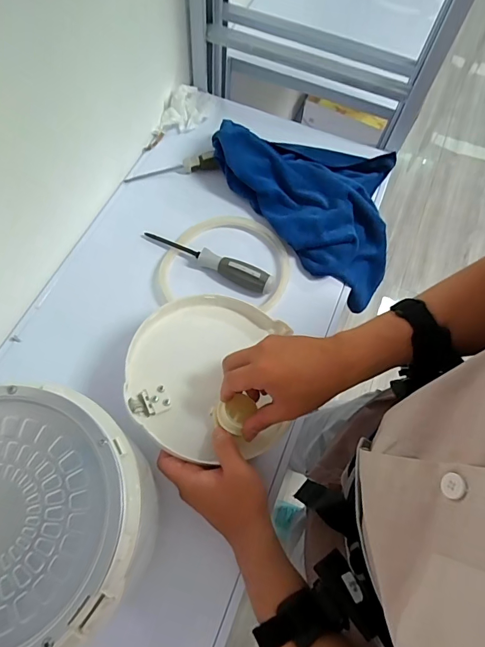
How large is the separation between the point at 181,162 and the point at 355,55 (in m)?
0.35

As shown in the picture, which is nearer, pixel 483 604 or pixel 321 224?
pixel 483 604

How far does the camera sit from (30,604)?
0.25 metres

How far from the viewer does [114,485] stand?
0.29m

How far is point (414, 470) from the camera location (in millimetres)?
264

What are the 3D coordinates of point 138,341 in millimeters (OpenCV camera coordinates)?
(-122, 21, 465)

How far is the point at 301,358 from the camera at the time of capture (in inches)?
15.45

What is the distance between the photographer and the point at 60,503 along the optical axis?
0.917ft

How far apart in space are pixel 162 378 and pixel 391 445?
264mm

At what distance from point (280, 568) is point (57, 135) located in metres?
0.77

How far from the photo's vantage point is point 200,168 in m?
0.67

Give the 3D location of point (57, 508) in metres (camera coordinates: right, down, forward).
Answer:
(-0.131, 0.131, 0.278)

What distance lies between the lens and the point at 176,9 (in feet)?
2.20

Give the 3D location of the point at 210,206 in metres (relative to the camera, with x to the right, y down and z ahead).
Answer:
(-0.053, -0.193, 0.665)

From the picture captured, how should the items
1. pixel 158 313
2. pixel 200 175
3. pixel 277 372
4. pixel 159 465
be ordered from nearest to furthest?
pixel 277 372 → pixel 159 465 → pixel 158 313 → pixel 200 175

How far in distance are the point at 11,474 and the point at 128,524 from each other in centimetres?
9.2

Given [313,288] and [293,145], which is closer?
[313,288]

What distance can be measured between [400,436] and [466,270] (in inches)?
8.28

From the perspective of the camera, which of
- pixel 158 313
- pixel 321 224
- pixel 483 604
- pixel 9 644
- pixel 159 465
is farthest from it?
pixel 321 224

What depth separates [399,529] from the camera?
0.26 m

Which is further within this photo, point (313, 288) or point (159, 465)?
point (313, 288)

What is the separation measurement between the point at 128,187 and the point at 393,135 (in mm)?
462

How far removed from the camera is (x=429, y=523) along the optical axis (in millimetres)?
247
